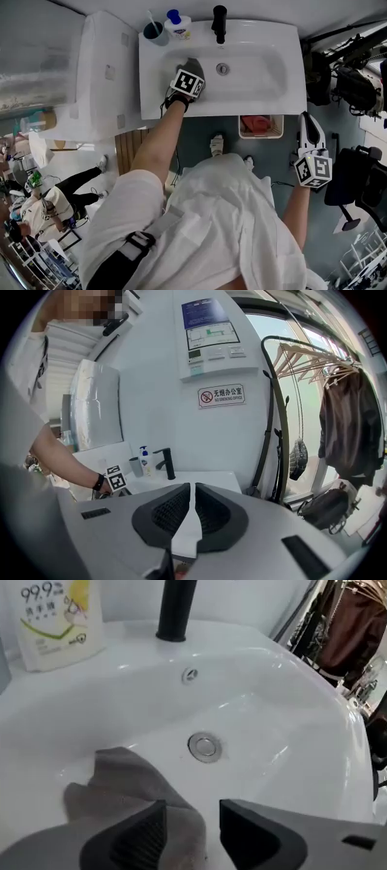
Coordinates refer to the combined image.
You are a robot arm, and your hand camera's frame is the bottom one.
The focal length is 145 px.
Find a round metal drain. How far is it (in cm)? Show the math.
Location: (204, 745)
Edge pixels: (188, 746), (221, 746)
Size in pixels = 221 − 188 = 33 px
Physical size ≈ 5.7 cm
Distance = focal length × physical size ÷ size in pixels = 145 × 5.7 ÷ 33 = 25.0 cm
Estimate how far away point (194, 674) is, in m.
0.201
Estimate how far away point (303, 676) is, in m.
0.285
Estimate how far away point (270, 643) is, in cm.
34.0
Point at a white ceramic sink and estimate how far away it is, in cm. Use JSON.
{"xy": [301, 727], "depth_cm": 29.6}
